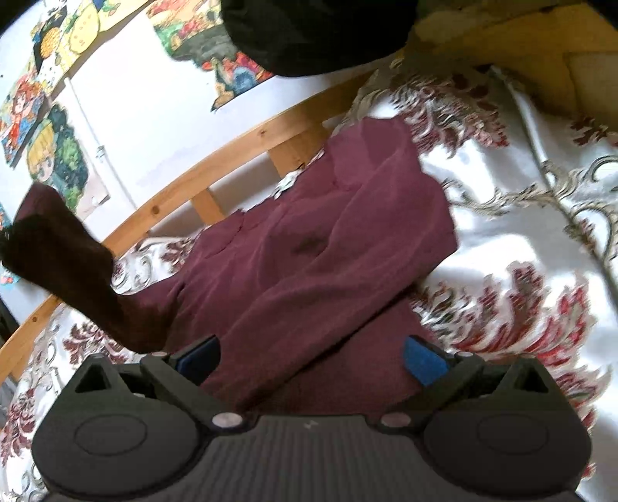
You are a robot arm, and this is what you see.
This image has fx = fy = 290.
Roughly how far is the maroon shirt at <309, 247> from the wooden bed rail at <216, 166> in the actual scene in millimetres?
Answer: 341
Please report the distance between the lens and the wooden bed rail at <216, 166>. (in millimetres)
Answer: 518
The maroon shirt at <309, 247> is it farther from camera than the spot at pixel <413, 388>? Write 1 for yes and 0 for no.
Answer: 1
Can you see whether the spot at pixel <299, 228> or the floral satin bedspread at <521, 239> is farther from the camera?
Answer: spot at pixel <299, 228>
By what amount is the spot at pixel <367, 296> deeper than the spot at pixel <312, 382> in millimetres?
Answer: 30
How far off is the spot at pixel <181, 190> from whoever took this picture in millimetres?
Answer: 537
How distant is the spot at pixel <181, 190> from the floral satin bedspread at <521, 239> in millimetres?
Answer: 581
